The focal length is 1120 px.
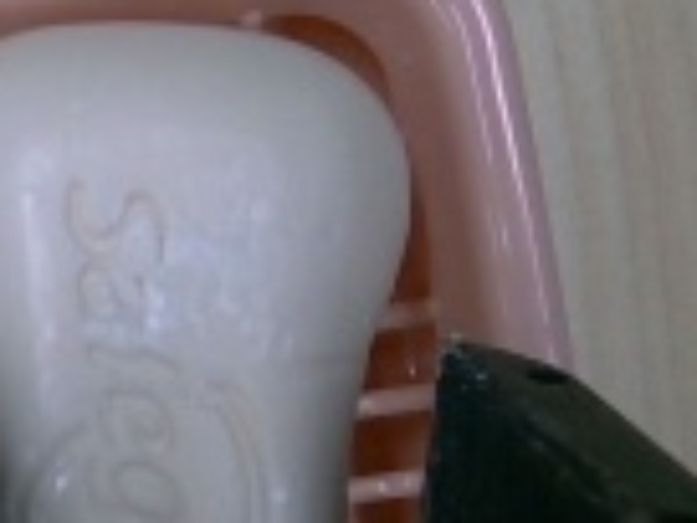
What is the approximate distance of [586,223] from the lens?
0.533ft

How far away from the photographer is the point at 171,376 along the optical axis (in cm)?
8.3

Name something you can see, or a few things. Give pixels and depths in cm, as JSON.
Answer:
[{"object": "soap", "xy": [151, 469], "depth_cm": 8.1}]

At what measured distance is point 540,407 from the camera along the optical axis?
0.279ft

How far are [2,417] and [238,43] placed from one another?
0.036m

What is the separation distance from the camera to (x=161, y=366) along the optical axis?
0.271 feet

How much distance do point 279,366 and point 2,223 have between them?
0.078ft

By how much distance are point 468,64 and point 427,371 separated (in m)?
0.033

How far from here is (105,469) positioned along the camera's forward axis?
0.081 metres

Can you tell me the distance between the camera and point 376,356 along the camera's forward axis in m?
0.124

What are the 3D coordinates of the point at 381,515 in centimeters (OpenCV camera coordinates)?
(0.3, 2.7, 12.1)

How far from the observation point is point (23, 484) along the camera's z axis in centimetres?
8.0

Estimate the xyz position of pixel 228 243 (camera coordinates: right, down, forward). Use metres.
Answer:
(-0.009, -0.001, 0.085)

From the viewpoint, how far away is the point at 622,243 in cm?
16.4
